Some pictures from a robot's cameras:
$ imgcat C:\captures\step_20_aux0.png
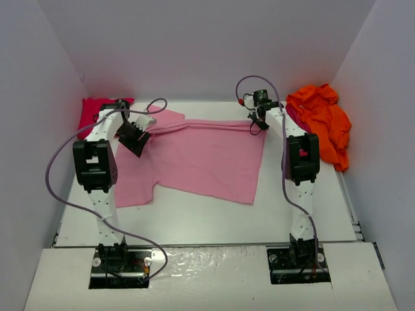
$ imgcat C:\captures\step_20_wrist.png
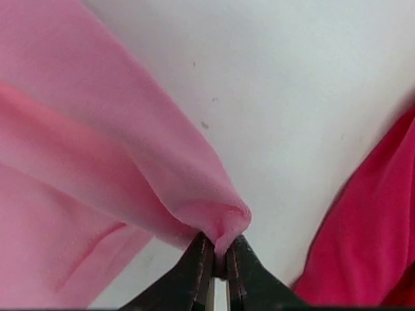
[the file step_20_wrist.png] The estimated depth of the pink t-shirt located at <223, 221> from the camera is 14 cm.
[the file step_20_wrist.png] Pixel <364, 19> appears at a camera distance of 19 cm.
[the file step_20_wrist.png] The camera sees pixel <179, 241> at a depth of 16 cm.
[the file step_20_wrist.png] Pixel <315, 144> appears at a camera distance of 20 cm.
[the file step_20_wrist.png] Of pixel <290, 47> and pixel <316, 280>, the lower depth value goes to pixel <290, 47>.
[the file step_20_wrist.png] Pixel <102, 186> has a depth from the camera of 14 cm.
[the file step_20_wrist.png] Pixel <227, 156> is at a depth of 18 cm.
